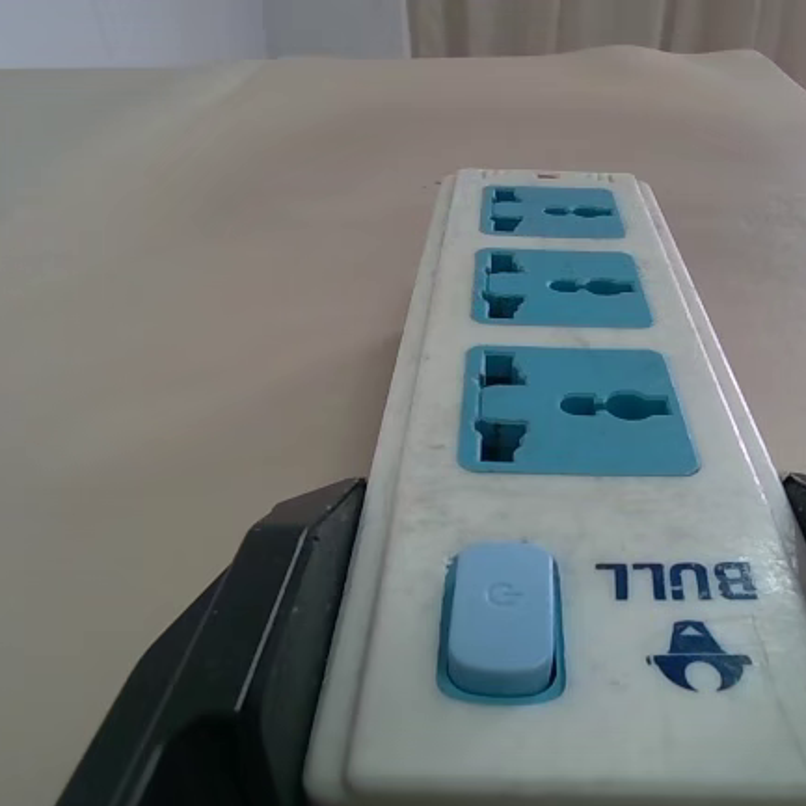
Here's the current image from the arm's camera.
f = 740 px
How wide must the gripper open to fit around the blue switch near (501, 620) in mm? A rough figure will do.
roughly 12 mm
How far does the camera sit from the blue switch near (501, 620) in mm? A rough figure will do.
roughly 74 mm
